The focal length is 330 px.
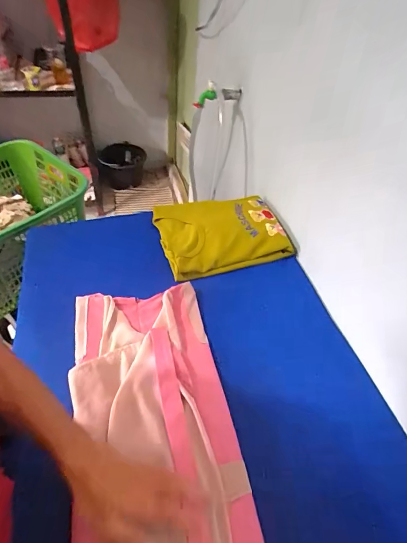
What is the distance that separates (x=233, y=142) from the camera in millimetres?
1319

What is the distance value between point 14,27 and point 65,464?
6.851 feet

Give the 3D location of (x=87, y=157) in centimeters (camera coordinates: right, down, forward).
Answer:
(-73.9, -72.8, 210.3)

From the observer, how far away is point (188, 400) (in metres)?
0.529

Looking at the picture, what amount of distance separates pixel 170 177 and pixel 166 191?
18.6 cm

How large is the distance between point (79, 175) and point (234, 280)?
0.627 metres

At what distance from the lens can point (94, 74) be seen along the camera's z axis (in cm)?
187.4

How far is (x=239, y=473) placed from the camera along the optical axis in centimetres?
49.4

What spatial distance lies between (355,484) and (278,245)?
52.7 centimetres

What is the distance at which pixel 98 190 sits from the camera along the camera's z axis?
2.193 m

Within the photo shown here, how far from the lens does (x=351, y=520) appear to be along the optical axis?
2.011 feet

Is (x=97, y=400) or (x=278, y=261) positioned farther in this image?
(x=278, y=261)

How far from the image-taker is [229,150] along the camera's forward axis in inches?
54.40

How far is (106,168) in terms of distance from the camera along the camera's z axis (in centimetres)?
216.6

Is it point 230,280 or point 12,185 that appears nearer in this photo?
point 230,280

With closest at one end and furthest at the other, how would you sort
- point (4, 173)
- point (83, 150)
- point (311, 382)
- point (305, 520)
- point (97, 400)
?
1. point (97, 400)
2. point (305, 520)
3. point (311, 382)
4. point (4, 173)
5. point (83, 150)

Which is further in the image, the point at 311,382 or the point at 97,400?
the point at 311,382

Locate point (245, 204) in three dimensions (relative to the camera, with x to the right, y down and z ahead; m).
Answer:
(0.120, -0.191, 0.934)

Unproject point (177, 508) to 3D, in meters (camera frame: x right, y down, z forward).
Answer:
(-0.031, 0.280, 0.389)

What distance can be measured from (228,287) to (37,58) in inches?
66.83

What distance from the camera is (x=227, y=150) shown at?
4.544ft

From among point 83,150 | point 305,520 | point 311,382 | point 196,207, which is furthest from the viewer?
point 83,150

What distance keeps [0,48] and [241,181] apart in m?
1.180
